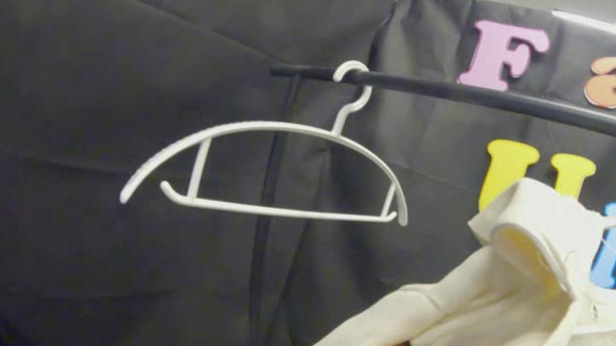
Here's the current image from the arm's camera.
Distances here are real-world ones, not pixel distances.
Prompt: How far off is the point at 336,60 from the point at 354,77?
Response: 758 millimetres

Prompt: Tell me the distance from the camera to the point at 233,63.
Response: 792 millimetres

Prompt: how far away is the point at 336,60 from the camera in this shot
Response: 1038 millimetres

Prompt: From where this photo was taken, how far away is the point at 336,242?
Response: 1008 millimetres

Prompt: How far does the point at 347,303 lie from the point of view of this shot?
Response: 944 millimetres

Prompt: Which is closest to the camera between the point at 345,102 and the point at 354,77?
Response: the point at 354,77

